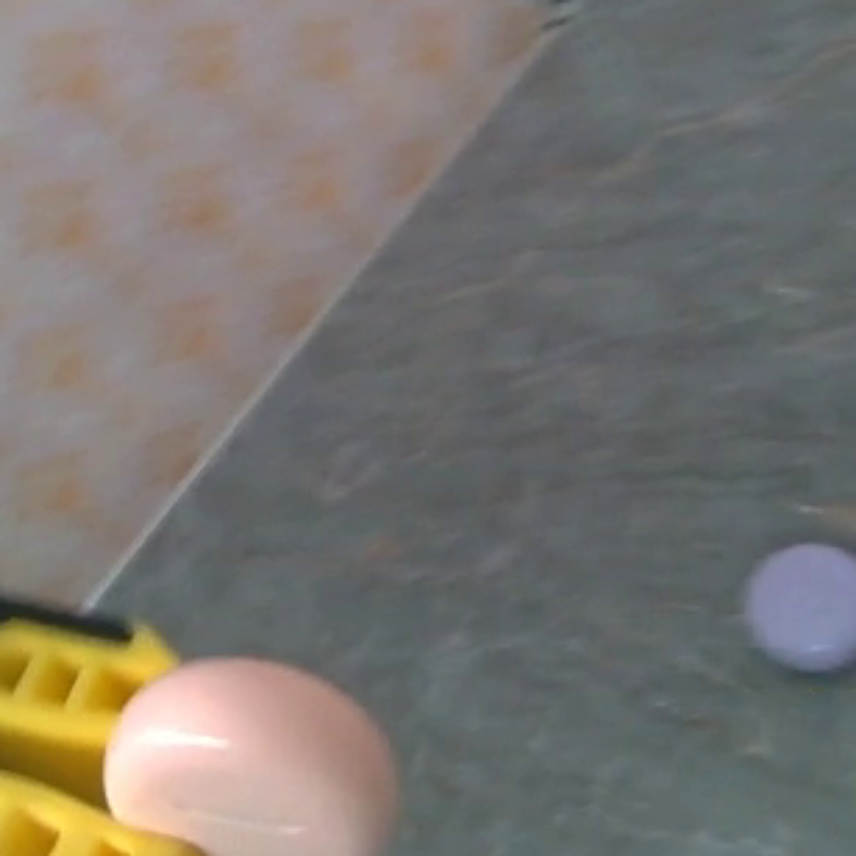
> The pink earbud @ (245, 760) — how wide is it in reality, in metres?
0.046 metres
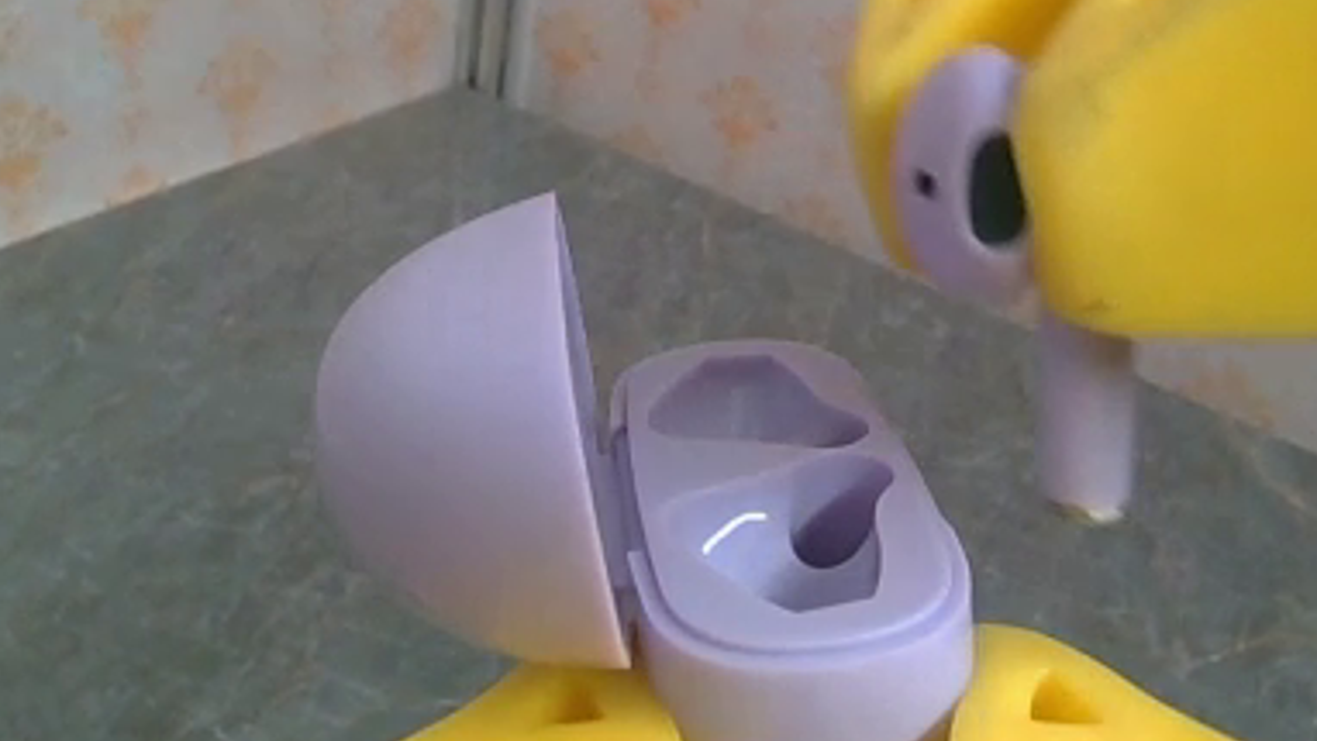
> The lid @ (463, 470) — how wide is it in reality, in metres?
0.018 metres
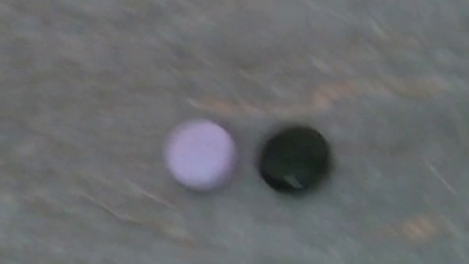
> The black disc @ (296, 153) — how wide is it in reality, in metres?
0.046 metres
